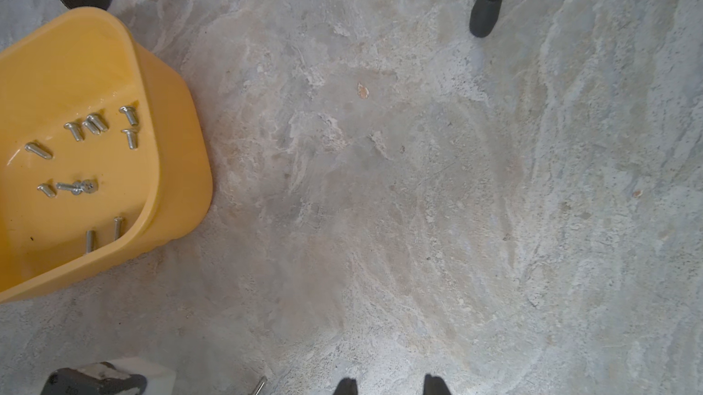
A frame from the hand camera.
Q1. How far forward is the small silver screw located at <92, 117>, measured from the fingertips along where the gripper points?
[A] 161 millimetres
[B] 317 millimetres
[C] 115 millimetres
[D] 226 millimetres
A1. [D]

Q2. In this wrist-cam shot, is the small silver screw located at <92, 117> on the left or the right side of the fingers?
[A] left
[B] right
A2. [A]

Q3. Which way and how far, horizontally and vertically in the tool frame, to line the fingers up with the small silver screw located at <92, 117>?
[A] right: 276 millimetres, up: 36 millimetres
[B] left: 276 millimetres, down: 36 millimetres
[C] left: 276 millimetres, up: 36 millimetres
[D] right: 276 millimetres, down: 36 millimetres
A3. [C]

